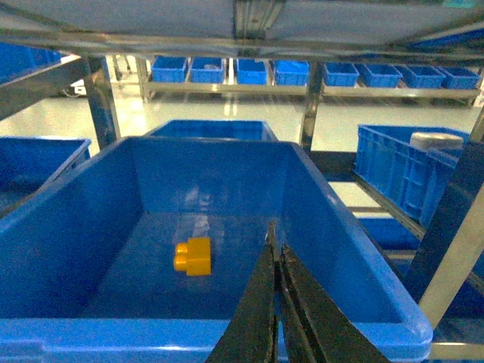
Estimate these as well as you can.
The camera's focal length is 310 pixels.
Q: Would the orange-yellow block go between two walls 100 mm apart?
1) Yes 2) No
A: 1) Yes
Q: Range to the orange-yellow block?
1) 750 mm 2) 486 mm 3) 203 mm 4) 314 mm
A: 2) 486 mm
